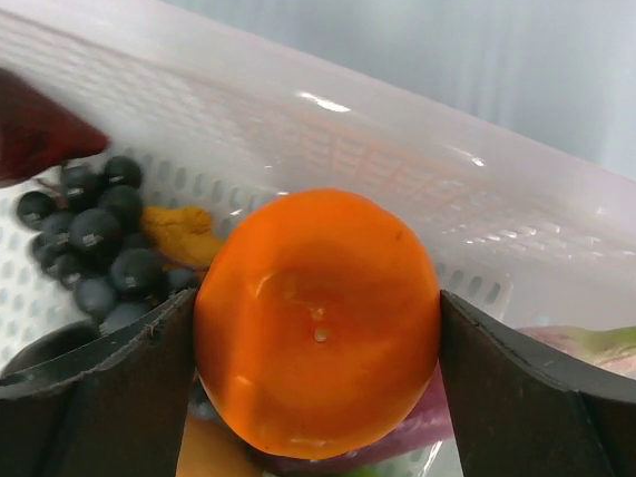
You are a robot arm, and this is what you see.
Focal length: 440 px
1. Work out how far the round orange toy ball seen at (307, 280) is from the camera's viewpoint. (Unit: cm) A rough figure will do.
12cm
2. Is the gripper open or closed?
The gripper is closed around a round orange object.
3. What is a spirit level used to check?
A spirit level is used to check whether a surface is perfectly horizontal or vertical.
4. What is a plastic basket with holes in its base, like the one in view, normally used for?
Holding or storing items
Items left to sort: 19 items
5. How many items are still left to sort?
19 items
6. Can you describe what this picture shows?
Two dark gripper fingers hold a round orange object above a white perforated basket containing a bunch of dark grapes and other produce-like items.
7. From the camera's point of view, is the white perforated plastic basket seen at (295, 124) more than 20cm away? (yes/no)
No
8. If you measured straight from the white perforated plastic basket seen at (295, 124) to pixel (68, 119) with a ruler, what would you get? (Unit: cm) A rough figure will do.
12cm
